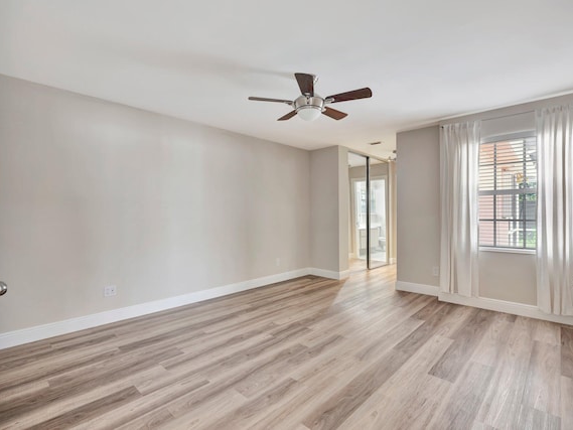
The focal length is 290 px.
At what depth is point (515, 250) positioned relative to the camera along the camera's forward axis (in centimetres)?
349

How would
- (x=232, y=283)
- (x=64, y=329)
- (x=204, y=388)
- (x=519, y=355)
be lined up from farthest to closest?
1. (x=232, y=283)
2. (x=64, y=329)
3. (x=519, y=355)
4. (x=204, y=388)

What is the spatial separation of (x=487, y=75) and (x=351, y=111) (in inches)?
54.2

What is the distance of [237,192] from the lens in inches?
178

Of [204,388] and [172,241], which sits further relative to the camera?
[172,241]

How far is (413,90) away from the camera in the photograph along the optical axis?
9.74ft

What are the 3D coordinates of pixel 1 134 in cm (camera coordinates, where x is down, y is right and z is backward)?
(-72, -255, -262)

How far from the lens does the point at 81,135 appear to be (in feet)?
10.0

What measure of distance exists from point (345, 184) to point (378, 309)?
2560 millimetres

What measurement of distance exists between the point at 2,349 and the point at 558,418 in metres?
4.26

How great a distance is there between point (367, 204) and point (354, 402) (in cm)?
466

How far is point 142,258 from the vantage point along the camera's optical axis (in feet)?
11.5

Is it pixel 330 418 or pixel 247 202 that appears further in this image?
pixel 247 202

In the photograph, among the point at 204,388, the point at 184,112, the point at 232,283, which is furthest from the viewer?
the point at 232,283

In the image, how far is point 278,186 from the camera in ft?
17.0

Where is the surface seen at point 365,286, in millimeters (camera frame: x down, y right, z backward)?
(1176, 1293, -4762)

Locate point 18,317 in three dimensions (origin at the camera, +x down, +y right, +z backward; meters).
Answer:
(0.95, -2.48, -2.71)

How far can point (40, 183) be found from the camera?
9.25ft

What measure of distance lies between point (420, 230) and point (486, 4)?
308 cm

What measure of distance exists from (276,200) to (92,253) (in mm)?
2847

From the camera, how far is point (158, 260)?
3628mm

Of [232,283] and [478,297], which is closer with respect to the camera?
[478,297]

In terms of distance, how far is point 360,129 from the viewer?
4.33 meters
